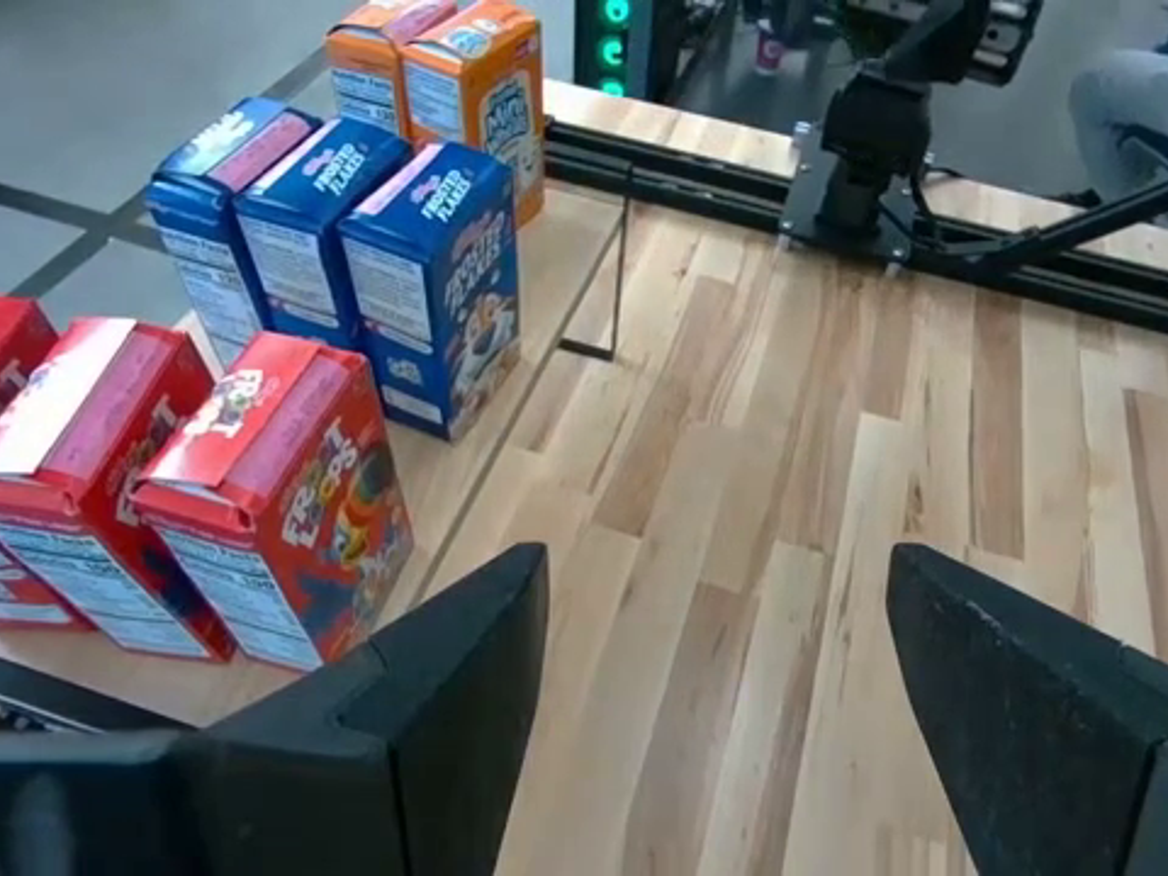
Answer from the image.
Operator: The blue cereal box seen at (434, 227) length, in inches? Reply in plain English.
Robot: In real life, the blue cereal box seen at (434, 227) is about 5.3 inches long.
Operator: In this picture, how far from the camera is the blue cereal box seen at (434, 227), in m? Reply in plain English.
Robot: The blue cereal box seen at (434, 227) is at a depth of 0.314 meters.
